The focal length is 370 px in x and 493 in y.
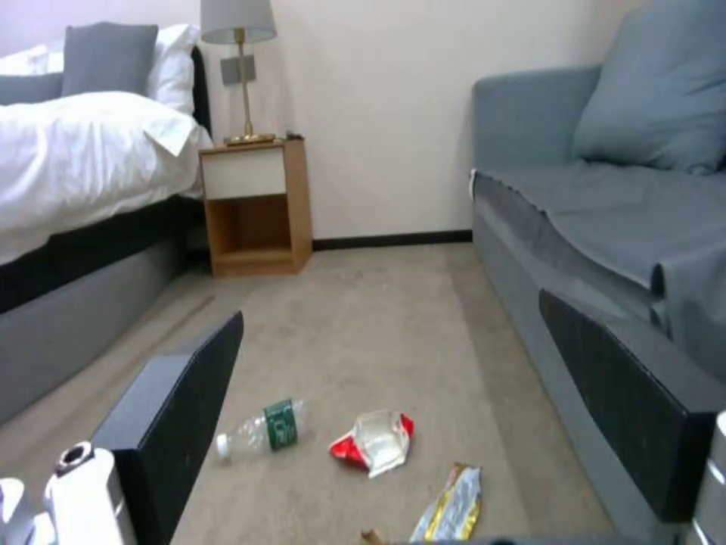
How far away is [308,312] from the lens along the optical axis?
50.79 inches

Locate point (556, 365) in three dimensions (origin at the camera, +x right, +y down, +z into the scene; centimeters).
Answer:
(35.1, 13.1, 67.4)

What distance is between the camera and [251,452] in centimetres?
71.8

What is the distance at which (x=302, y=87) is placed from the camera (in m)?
1.819

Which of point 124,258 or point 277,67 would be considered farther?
point 277,67

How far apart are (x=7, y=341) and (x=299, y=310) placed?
0.752 m

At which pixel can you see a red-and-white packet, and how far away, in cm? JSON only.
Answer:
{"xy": [375, 443], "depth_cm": 66.7}

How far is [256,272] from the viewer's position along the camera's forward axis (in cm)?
169.3

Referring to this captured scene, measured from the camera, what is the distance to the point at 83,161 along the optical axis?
104.3 cm

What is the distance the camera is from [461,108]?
5.766 feet

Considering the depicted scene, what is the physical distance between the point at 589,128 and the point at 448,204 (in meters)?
0.656

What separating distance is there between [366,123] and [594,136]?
0.970m

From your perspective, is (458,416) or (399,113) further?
(399,113)

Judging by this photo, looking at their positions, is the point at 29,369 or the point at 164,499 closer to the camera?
the point at 164,499

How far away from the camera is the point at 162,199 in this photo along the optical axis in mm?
1391

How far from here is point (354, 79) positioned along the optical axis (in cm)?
178.6

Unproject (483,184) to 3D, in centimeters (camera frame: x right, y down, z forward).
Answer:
(40.6, -21.5, 125.4)

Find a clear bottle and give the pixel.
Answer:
[261, 433]

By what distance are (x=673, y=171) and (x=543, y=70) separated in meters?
0.743

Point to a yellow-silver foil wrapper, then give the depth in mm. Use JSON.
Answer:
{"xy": [451, 506], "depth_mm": 553}
